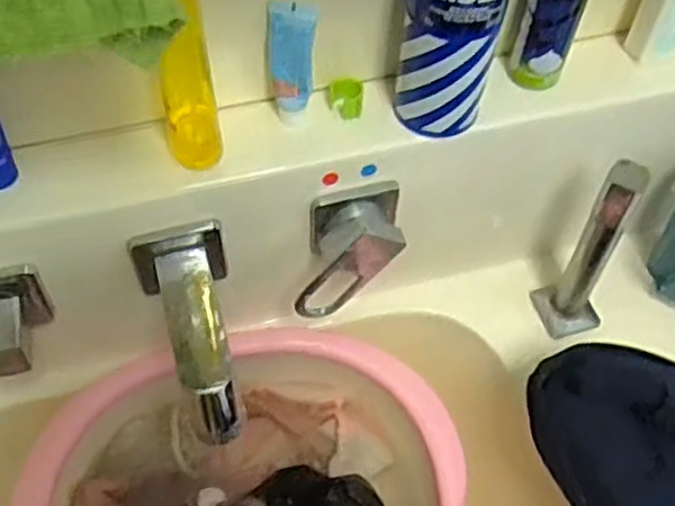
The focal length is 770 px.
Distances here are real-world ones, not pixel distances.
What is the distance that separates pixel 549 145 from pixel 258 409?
32.5 cm

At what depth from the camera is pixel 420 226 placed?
0.675 m

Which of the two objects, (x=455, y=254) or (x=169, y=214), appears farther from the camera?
(x=455, y=254)

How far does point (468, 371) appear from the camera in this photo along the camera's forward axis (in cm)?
63.2

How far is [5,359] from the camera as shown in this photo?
0.460 meters

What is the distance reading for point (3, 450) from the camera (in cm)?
56.9

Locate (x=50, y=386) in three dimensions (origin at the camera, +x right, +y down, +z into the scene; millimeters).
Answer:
(-222, 103, 583)

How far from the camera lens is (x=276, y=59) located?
45.6 centimetres

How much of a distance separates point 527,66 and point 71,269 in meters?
0.359

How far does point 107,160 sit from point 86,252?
0.082m

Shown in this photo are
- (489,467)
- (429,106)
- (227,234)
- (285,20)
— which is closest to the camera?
(285,20)

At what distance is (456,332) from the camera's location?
63.1cm

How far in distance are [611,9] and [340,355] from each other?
1.046ft

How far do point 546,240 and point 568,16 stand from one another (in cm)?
22.2

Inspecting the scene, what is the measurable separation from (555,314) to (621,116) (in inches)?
6.37

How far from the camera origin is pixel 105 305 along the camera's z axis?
0.593 meters

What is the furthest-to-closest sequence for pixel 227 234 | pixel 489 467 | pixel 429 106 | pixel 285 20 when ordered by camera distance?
pixel 489 467 → pixel 227 234 → pixel 429 106 → pixel 285 20

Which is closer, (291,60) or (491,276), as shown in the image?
(291,60)

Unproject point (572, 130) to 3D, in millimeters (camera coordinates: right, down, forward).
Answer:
(191, -100, 635)

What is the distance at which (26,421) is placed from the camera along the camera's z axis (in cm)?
57.8

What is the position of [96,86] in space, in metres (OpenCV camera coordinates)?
(-0.164, -0.113, 0.511)

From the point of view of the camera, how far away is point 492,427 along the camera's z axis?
62.3 centimetres

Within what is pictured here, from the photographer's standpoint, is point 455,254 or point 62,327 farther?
point 455,254
